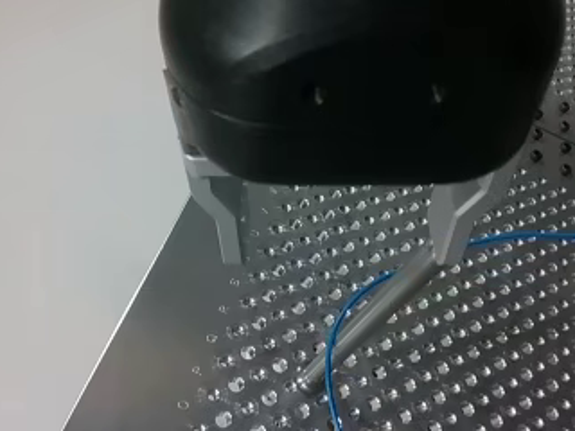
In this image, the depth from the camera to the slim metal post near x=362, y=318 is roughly 24cm.
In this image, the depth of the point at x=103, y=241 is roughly 33cm.
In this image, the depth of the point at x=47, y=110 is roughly 38cm.
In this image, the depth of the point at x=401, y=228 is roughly 40cm.
